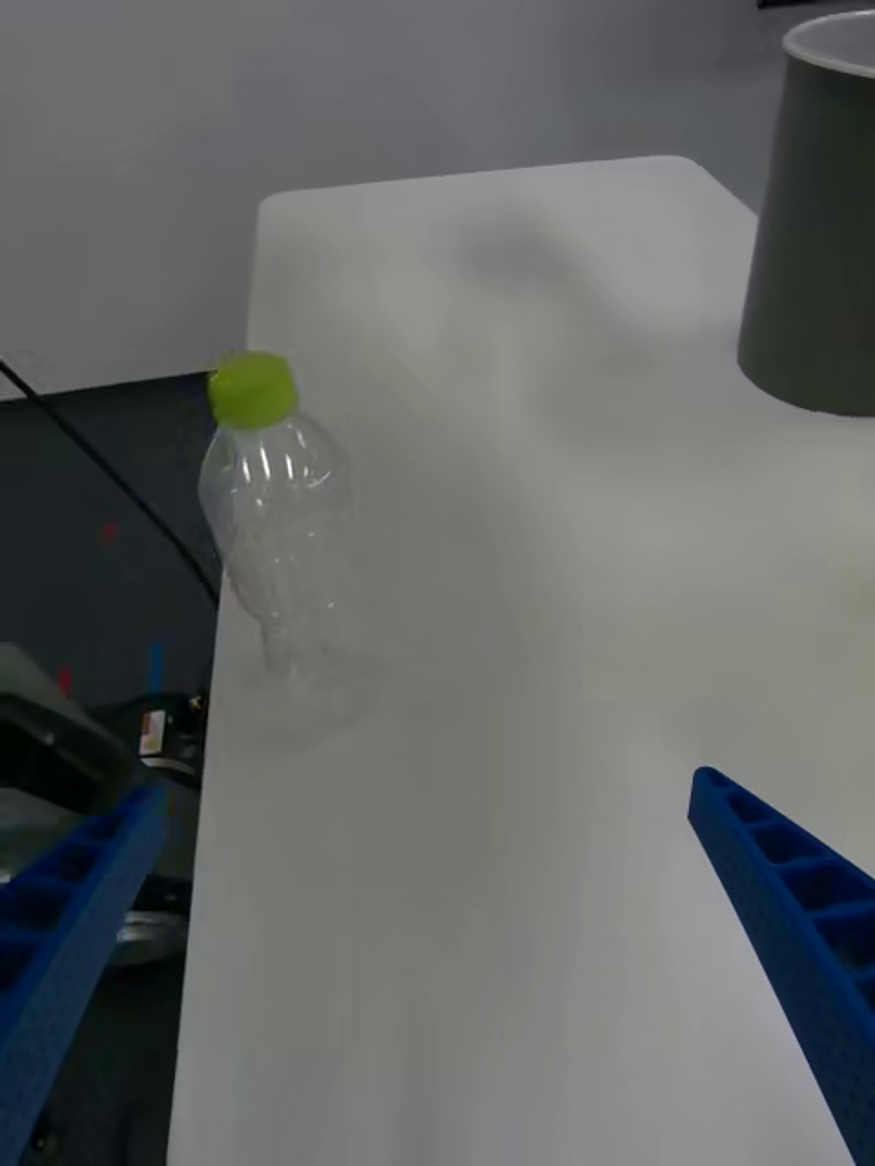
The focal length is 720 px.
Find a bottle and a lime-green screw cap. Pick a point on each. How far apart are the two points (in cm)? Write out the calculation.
Bottle: at (277, 503), depth ≈ 28.1 cm
Lime-green screw cap: at (245, 390), depth ≈ 25.7 cm
Offset across the image ≈ 3.9 cm
Depth offset = 28.1 - 25.7 = 2.4 cm
Total distance = sqrt(offset across the image^2 + depth offset^2) = sqrt(3.9^2 + 2.4^2) = 4.6 cm
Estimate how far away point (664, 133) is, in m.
1.77
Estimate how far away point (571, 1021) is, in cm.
29.4
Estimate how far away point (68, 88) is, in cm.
147.1
